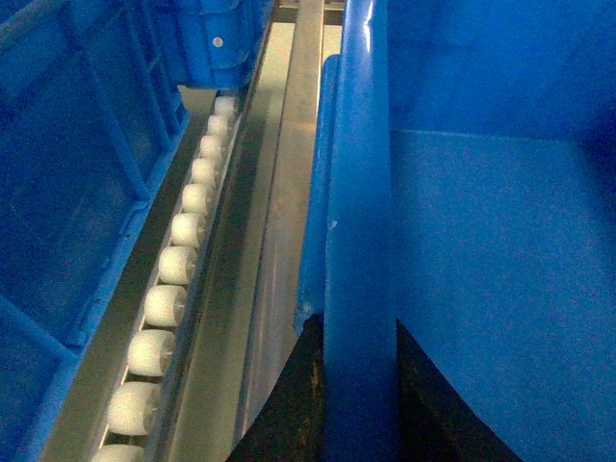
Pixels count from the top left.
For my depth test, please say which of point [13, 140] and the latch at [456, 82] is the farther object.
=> Latch not visible
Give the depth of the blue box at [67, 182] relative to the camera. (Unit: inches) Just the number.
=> 9.1
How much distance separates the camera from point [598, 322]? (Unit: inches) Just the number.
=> 9.9
